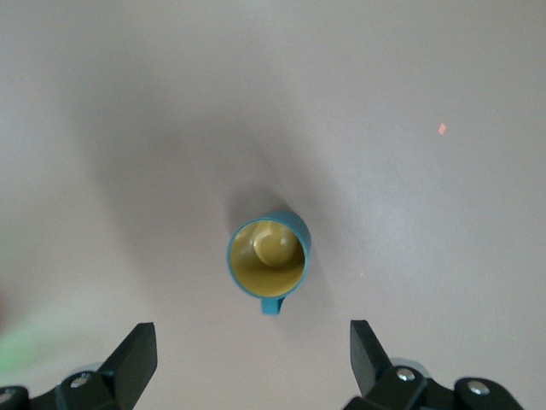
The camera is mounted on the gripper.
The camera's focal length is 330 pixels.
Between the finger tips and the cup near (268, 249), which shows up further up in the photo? In the photo, the cup near (268, 249) appears further up.
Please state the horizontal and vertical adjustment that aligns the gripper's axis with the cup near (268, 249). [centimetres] It's 0.5cm right and 2.2cm down in the gripper's frame.
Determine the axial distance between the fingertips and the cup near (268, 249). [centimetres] Around 24.2cm to go.
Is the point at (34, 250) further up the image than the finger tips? Yes.
